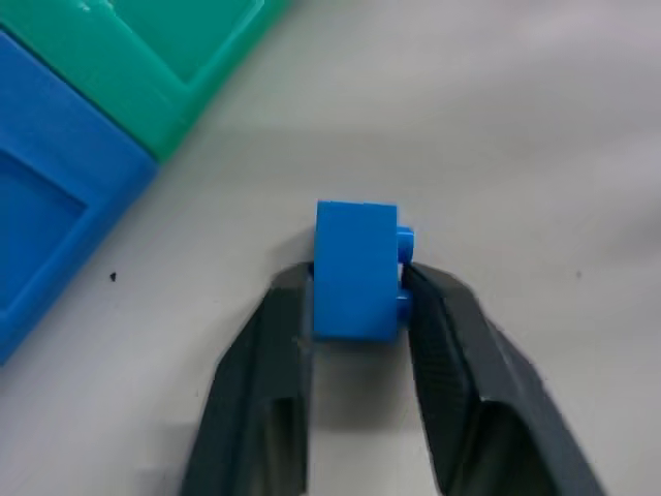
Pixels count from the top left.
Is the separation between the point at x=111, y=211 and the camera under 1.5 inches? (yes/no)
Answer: No.
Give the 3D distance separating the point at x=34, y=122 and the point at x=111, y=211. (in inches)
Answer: 0.9
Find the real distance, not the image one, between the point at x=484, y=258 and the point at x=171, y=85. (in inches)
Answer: 3.5
